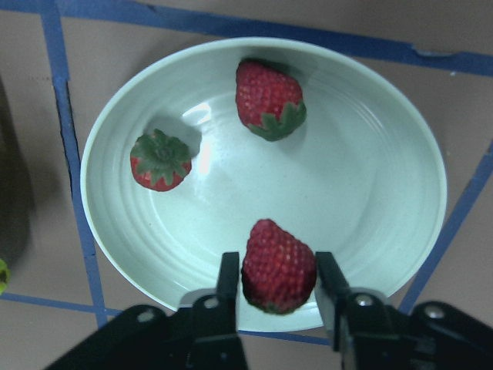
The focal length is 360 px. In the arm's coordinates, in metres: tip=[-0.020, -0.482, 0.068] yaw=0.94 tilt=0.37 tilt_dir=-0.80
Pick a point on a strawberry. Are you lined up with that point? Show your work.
Strawberry: pixel (280, 266)
Spot straight below the gripper: (278, 271)
Offset right in the picture ≈ 0.000 m
Offset up in the picture ≈ 0.021 m
Picture right, in the arm's axes = (cos(yaw), sin(yaw)) = (cos(0.94), sin(0.94)) = (0.590, 0.808)
Picture up, in the arm's axes = (-sin(yaw), cos(yaw)) = (-0.808, 0.590)
Move = offset right × picture right + offset up × picture up = 0.000 × (0.590, 0.808) + 0.021 × (-0.808, 0.590) = (-0.017, 0.012) m
Target = tip + move = (-0.020, -0.482) + (-0.017, 0.012) = (-0.037, -0.470) m
Distance to move = √((-0.017)² + 0.012²) = 0.021 m
Lined up (within 0.02 m)? 0.021 ≥ 0.02, so no
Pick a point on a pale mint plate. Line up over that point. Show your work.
Pale mint plate: pixel (355, 184)
Spot straight below the gripper: (278, 271)
Offset right in the picture ≈ 0.042 m
Offset up in the picture ≈ 0.006 m
Picture right, in the arm's axes = (cos(yaw), sin(yaw)) = (cos(0.94), sin(0.94)) = (0.590, 0.808)
Picture up, in the arm's axes = (-sin(yaw), cos(yaw)) = (-0.808, 0.590)
Move = offset right × picture right + offset up × picture up = 0.042 × (0.590, 0.808) + 0.006 × (-0.808, 0.590) = (0.020, 0.037) m
Target = tip + move = (-0.020, -0.482) + (0.020, 0.037) = (0.000, -0.445) m
Distance to move = √(0.020² + 0.037²) = 0.042 m
Lined up to begin with (within 0.02 m)? 0.042 ≥ 0.02, so no
